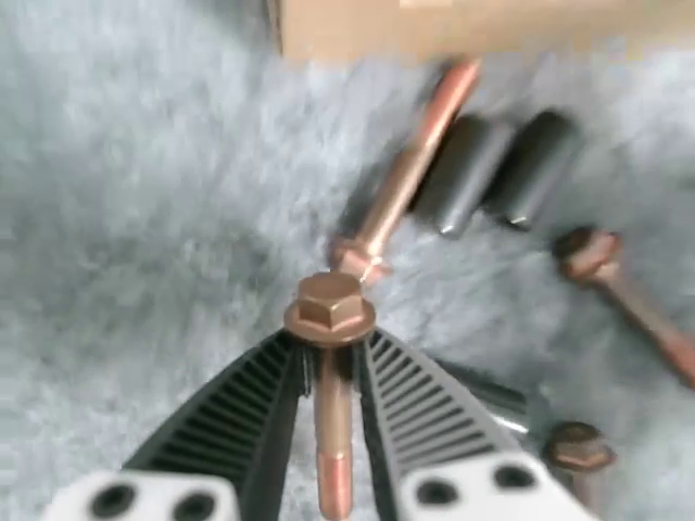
the point at x=679, y=155 camera range - 17.3 cm
3D distance between the point at x=122, y=126 and the point at x=325, y=435 - 11.6 cm
farther object (the point at x=166, y=333 | the point at x=325, y=435) - the point at x=166, y=333
